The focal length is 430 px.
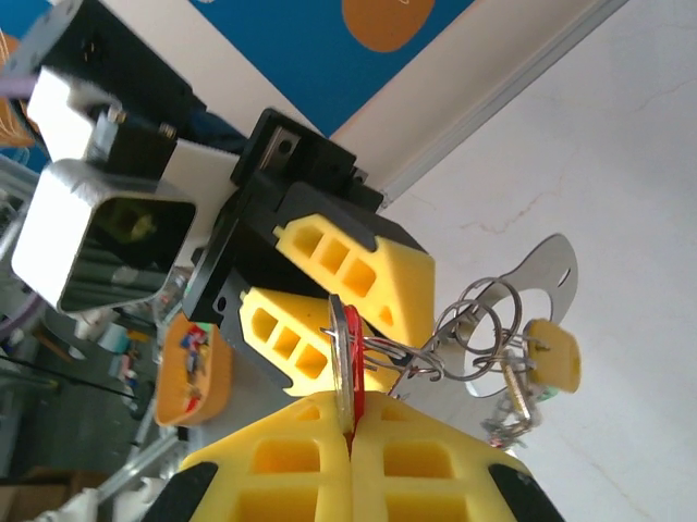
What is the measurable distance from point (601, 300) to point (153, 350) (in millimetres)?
2699

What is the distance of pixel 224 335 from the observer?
169 millimetres

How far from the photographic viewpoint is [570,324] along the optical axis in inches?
20.26

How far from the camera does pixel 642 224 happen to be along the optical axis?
0.514 m

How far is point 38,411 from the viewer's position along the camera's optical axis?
10.975ft

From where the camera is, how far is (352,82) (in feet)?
2.361

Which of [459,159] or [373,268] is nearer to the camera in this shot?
[373,268]

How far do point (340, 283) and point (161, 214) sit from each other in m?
0.062

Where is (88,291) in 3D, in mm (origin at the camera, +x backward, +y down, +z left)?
(-131, 10, 80)

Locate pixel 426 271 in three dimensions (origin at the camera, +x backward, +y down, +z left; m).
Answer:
(-0.147, 0.004, -0.027)

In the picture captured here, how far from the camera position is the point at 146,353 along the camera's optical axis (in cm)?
273.5

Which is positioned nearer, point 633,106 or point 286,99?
point 633,106

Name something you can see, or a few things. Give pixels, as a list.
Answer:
- yellow key (550,357)

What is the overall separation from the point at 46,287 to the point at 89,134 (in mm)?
46

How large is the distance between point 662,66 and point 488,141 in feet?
0.815

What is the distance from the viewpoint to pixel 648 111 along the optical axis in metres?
0.572

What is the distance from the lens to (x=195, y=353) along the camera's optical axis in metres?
0.929

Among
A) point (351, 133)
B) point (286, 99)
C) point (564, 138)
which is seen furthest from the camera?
point (351, 133)
